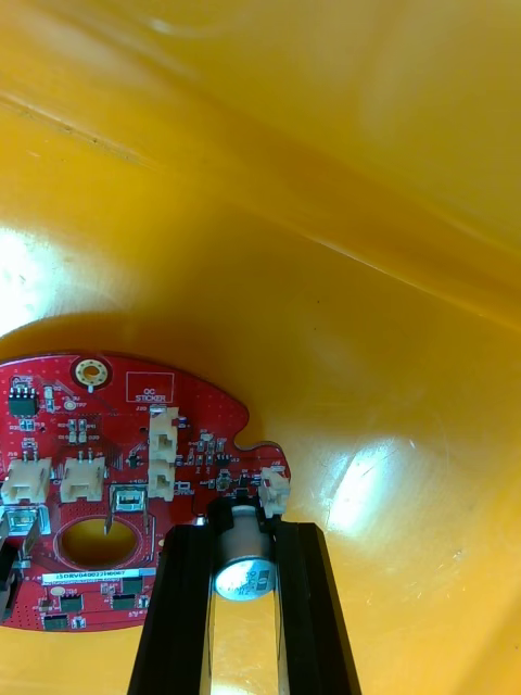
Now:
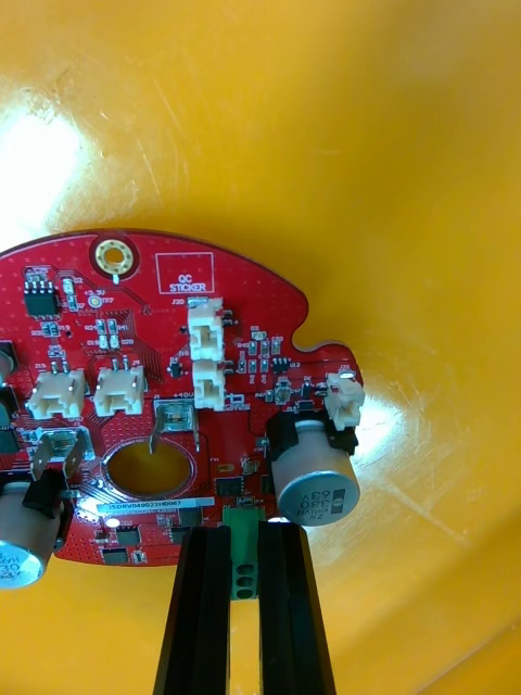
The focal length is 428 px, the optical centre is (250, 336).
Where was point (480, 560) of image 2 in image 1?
out of view
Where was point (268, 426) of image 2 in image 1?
moved
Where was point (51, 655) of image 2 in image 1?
out of view
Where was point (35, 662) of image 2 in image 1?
out of view
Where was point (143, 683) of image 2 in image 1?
out of view
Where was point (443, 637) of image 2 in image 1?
out of view
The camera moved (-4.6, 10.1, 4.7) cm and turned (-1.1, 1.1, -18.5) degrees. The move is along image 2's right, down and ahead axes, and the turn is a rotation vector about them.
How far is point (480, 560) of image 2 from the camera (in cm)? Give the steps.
Same point in image 1: out of view, so can't triangulate
Estimated depth ≈ 12.6 cm
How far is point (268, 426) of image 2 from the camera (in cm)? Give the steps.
Same point in image 1: it moved, so can't triangulate
Estimated depth ≈ 9.1 cm
